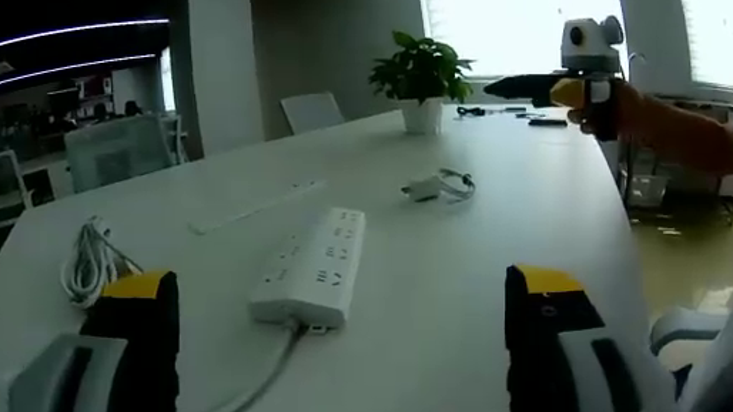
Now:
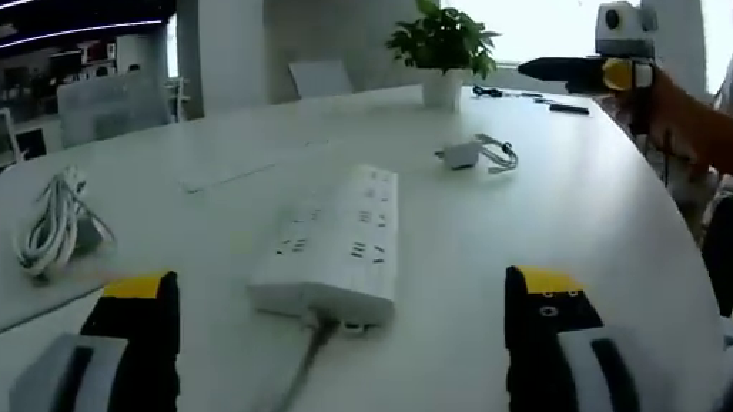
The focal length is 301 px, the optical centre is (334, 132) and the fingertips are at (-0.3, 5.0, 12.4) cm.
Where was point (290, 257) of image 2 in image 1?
[274, 283]
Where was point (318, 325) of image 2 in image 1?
[295, 328]
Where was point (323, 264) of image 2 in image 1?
[296, 287]
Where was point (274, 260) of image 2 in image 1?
[262, 285]
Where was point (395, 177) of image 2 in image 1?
[362, 216]
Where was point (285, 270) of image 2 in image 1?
[270, 292]
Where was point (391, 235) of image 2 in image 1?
[350, 264]
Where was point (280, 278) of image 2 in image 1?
[266, 297]
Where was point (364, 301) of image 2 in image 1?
[324, 311]
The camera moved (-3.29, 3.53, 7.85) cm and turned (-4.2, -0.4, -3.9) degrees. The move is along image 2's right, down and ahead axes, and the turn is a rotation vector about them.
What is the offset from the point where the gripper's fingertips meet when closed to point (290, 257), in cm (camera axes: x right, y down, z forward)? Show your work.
In image 1: (274, 283)
Lens distortion: too large to triangulate
Estimated depth ≈ 17.6 cm
Right of the camera ≈ -2.7 cm
Down from the camera ≈ 7.8 cm
Offset = (right, down, depth) - fingertips = (-2.7, 7.8, 17.6) - (-0.3, 5.0, 12.4) = (-2.4, 2.8, 5.2) cm
Between the fingers? no
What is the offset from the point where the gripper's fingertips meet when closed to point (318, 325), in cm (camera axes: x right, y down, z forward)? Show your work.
In image 1: (295, 328)
Lens distortion: too large to triangulate
Estimated depth ≈ 14.3 cm
Right of the camera ≈ -0.9 cm
Down from the camera ≈ 10.8 cm
Offset = (right, down, depth) - fingertips = (-0.9, 10.8, 14.3) - (-0.3, 5.0, 12.4) = (-0.6, 5.8, 1.9) cm
Between the fingers? no
